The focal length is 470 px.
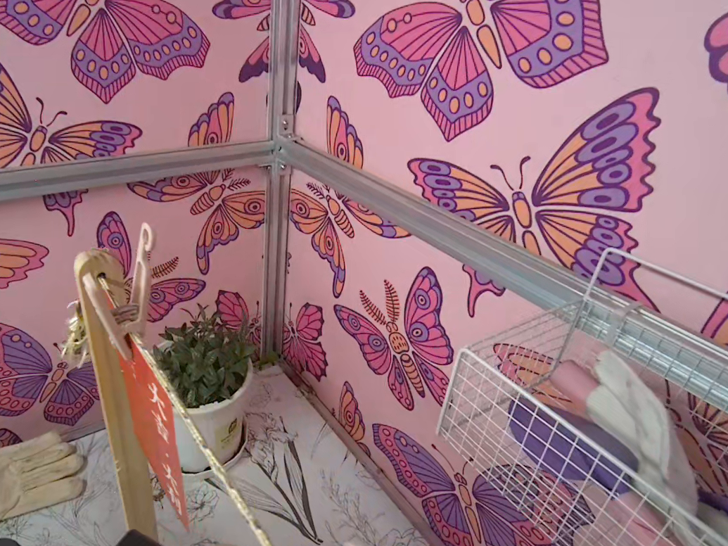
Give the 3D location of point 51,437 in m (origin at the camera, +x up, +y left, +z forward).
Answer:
(-0.241, 0.491, 0.657)

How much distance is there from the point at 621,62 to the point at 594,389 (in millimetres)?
239

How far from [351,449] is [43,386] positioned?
515 mm

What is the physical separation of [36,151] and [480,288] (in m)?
0.574

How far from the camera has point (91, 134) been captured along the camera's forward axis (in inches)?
23.70

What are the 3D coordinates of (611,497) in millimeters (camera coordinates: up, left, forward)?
(-137, -156, 329)

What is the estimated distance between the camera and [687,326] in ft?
1.383

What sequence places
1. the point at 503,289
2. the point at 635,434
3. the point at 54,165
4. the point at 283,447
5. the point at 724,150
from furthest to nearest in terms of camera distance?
the point at 283,447 → the point at 54,165 → the point at 503,289 → the point at 724,150 → the point at 635,434

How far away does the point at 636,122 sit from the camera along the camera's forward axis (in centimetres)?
42.6

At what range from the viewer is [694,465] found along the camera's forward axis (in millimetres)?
434

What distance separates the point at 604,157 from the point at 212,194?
1.786 ft

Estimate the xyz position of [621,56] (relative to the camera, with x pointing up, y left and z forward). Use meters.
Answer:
(0.154, -0.193, 0.425)

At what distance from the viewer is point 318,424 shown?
804 mm

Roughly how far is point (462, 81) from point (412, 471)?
49.3cm

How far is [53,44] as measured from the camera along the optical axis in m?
0.542

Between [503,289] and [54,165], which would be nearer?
[503,289]

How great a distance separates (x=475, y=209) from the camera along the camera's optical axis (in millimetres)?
551

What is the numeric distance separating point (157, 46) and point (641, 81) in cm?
54.4

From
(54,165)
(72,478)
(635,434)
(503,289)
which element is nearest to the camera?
(635,434)

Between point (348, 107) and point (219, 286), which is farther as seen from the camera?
point (219, 286)

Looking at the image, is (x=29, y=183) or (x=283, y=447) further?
(x=283, y=447)

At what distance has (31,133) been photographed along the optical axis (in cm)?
55.5

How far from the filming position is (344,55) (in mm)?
656
